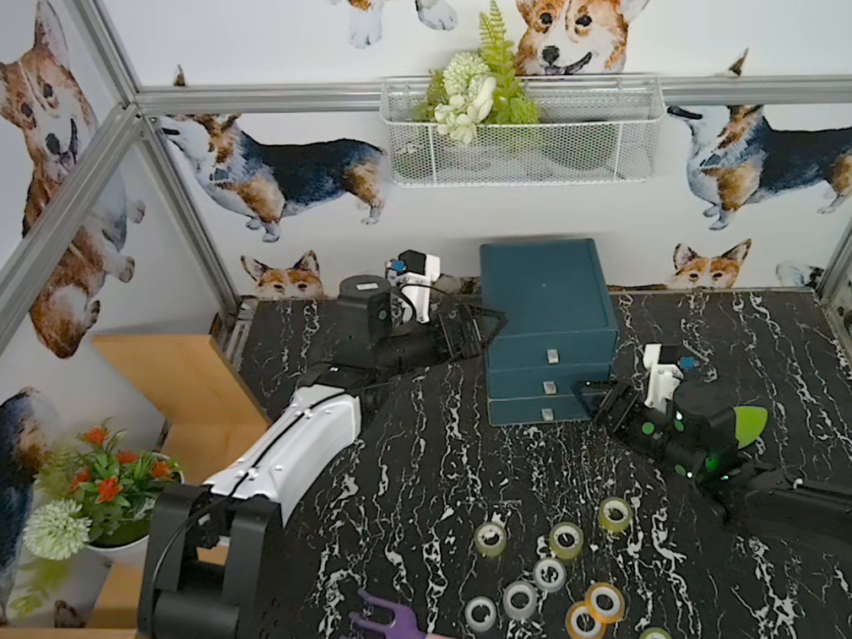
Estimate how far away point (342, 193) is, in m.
1.09
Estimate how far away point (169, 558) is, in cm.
46.9
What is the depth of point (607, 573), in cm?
89.2
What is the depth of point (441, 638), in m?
0.82
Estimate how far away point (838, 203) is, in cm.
113.3
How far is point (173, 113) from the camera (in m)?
0.97
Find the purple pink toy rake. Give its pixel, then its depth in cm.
(398, 636), 83.8 cm
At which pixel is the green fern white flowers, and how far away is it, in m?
(470, 91), 0.808 m
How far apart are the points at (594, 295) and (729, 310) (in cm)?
41.7
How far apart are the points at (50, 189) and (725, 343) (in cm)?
106.0
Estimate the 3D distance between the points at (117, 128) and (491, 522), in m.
0.77
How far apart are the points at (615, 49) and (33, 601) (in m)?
1.02
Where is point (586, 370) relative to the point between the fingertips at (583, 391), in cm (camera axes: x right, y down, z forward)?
1.5, -2.7, 7.9
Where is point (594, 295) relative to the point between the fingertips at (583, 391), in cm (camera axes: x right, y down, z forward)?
2.4, -13.9, 6.3
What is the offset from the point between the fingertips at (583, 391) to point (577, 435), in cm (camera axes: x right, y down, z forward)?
1.1, 8.3, 16.3
